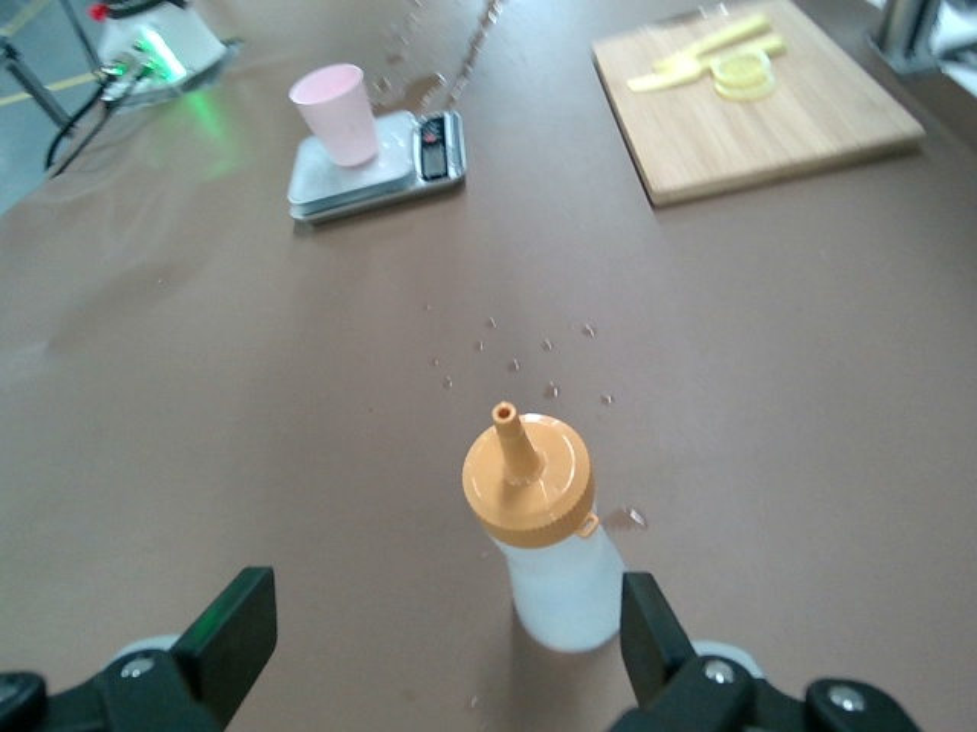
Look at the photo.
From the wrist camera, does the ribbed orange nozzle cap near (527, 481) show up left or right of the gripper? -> Easy: right.
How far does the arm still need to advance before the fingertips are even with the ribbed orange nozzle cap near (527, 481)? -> It's 7.0 centimetres.
